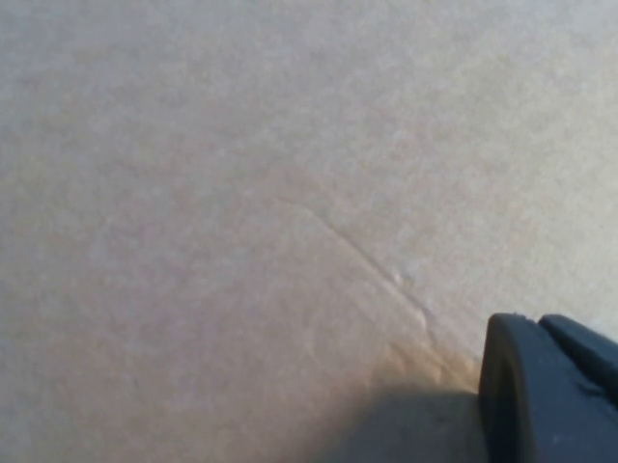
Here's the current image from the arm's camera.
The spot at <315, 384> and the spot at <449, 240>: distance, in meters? 0.05
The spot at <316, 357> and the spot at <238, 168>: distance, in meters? 0.05
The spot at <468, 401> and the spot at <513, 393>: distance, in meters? 0.03
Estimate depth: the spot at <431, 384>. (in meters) 0.12
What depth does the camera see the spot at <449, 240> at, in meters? 0.14
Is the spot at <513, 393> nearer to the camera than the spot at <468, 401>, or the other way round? spot at <513, 393>
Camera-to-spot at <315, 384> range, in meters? 0.12
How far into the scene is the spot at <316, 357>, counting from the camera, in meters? 0.12
